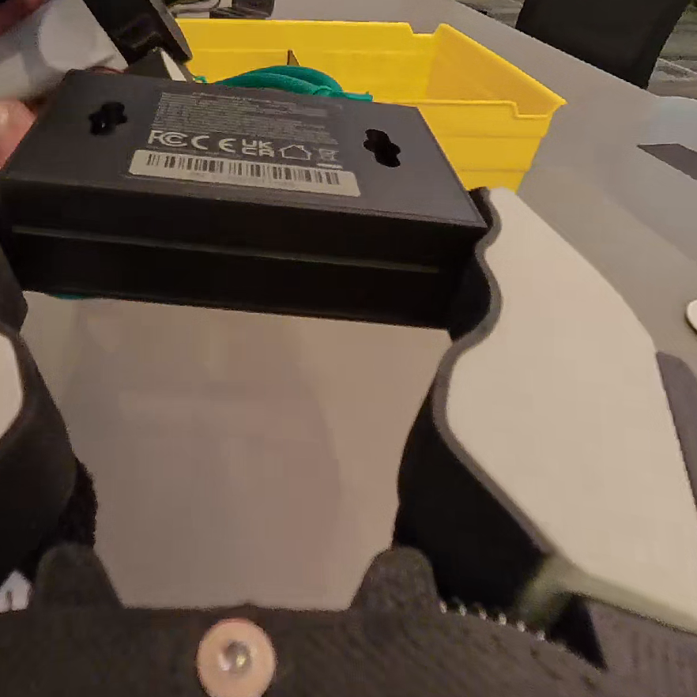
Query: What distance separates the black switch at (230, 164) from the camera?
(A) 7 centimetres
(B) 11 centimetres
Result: B
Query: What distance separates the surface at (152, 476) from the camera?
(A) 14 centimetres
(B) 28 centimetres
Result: B
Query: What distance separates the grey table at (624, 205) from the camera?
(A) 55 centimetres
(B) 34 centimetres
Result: A
